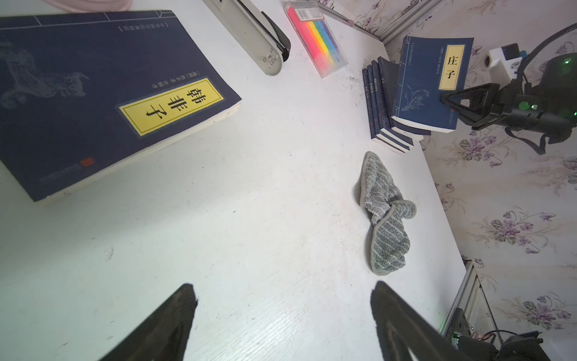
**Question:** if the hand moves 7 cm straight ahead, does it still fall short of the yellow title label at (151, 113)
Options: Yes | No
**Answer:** Yes

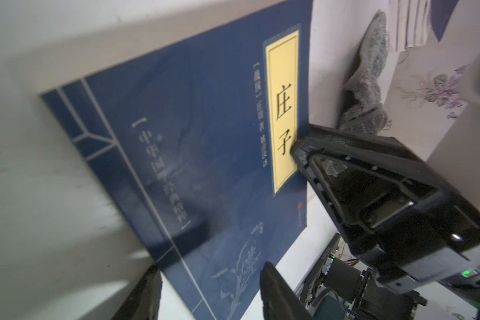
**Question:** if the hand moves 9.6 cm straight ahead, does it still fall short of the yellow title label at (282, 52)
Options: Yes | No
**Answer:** No

